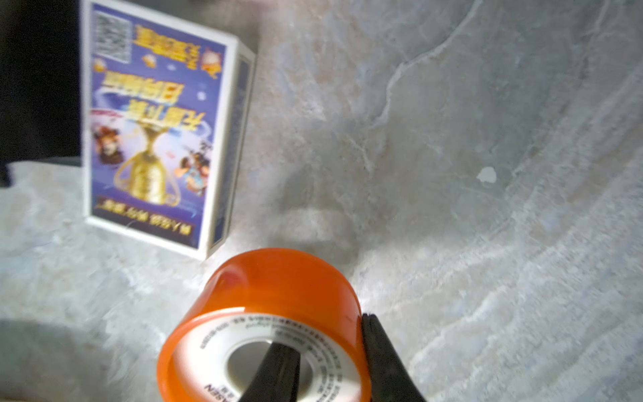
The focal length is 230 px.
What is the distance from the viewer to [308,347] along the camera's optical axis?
0.223 feet

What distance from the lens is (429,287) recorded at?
125 millimetres

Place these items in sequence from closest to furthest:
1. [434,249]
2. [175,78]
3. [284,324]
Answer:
1. [284,324]
2. [175,78]
3. [434,249]

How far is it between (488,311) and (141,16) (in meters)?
0.206

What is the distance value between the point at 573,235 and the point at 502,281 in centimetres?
3.9

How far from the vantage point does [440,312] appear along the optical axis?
0.129 metres

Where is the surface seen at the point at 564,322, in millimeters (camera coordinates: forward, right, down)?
(125, 133, 64)

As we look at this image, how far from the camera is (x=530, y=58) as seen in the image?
0.309 feet

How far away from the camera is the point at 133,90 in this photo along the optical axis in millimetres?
92

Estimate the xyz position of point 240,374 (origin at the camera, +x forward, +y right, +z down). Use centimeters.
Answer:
(7.8, -2.9, 5.6)

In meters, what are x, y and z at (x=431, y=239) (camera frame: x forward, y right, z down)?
(0.118, 0.055, 0.020)

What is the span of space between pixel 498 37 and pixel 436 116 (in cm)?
3.6

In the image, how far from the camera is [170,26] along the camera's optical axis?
86mm

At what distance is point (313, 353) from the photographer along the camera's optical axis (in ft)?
0.226

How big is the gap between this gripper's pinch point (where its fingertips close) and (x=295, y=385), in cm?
2.7

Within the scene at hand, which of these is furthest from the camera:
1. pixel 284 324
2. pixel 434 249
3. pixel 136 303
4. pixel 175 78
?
pixel 136 303

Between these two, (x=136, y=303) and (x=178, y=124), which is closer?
(x=178, y=124)

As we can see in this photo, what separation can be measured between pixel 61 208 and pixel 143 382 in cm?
11.9

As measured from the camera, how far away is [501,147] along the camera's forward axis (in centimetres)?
10.4

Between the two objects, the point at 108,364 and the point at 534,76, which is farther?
the point at 108,364

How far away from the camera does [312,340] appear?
6.7cm

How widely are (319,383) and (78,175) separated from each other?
0.505 feet

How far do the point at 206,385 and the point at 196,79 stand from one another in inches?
4.20

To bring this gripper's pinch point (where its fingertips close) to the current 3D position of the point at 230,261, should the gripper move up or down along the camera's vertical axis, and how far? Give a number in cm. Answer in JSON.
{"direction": "up", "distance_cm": 3.0}

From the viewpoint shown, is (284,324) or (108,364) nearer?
(284,324)

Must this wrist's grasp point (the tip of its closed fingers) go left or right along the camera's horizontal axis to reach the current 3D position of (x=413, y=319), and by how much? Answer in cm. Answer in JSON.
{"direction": "right", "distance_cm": 5.0}

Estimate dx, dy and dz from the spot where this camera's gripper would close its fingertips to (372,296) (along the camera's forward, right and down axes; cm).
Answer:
(3.3, 2.6, 0.1)
